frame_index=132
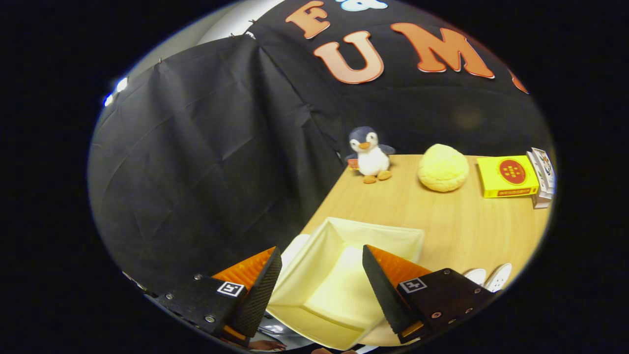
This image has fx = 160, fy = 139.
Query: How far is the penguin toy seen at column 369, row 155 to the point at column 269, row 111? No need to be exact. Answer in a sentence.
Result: The actual distance between the penguin toy seen at column 369, row 155 and the point at column 269, row 111 is close to 62 cm.
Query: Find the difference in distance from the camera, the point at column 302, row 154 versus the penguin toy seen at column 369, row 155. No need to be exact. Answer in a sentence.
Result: From the viewpoint, the point at column 302, row 154 is farther than the penguin toy seen at column 369, row 155 by approximately 40 cm.
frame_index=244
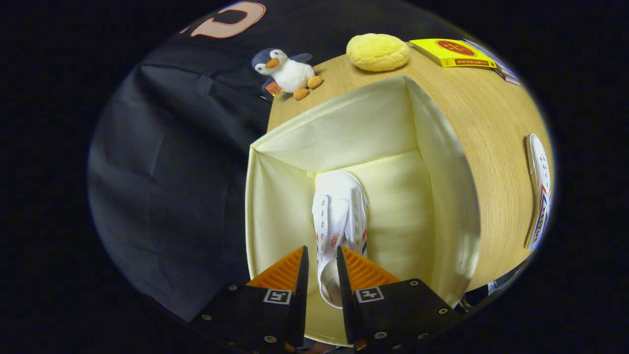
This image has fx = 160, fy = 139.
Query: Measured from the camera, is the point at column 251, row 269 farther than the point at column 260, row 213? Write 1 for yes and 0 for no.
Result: 0
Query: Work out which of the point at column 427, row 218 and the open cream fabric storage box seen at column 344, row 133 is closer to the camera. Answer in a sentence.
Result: Between the point at column 427, row 218 and the open cream fabric storage box seen at column 344, row 133, the one that comes first in depth is the open cream fabric storage box seen at column 344, row 133.
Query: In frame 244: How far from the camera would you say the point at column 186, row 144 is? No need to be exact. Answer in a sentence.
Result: In camera coordinates, the point at column 186, row 144 has a depth of 52 cm.
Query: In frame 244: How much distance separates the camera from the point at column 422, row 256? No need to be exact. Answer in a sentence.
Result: From where the picture was taken, the point at column 422, row 256 is about 19 cm away.
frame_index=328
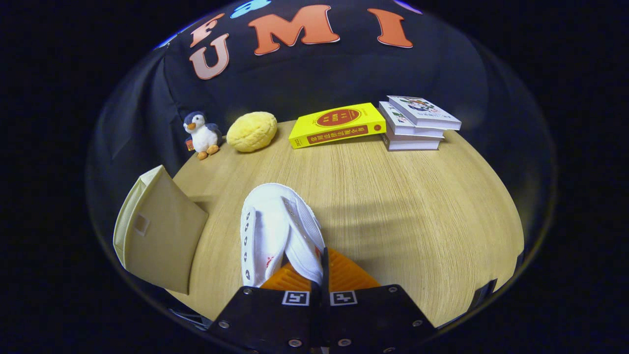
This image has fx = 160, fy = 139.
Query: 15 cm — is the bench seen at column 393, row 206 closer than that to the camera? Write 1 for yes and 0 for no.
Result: 0
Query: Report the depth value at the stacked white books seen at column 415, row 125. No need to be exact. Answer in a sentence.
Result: The z-distance from the camera to the stacked white books seen at column 415, row 125 is 32 cm.
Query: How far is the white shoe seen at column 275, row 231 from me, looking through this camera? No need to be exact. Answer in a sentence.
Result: Relative to the camera, the white shoe seen at column 275, row 231 sits at a depth of 13 cm.
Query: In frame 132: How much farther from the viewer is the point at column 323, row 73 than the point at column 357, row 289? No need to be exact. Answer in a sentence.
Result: The depth of the point at column 323, row 73 exceeds that of the point at column 357, row 289 by 35 cm.
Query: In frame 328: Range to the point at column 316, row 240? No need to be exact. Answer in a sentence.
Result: The z-distance from the camera to the point at column 316, row 240 is 14 cm.
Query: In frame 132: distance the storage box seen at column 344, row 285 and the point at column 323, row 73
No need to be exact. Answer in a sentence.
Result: The storage box seen at column 344, row 285 and the point at column 323, row 73 sit about 98 cm from each other.
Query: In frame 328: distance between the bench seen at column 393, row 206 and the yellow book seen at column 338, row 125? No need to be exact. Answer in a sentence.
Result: The distance from the bench seen at column 393, row 206 to the yellow book seen at column 338, row 125 is 27 cm.
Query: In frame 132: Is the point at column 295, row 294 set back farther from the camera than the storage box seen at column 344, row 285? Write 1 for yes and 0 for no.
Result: 0
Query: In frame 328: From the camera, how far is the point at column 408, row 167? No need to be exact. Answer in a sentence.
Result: In camera coordinates, the point at column 408, row 167 has a depth of 32 cm.
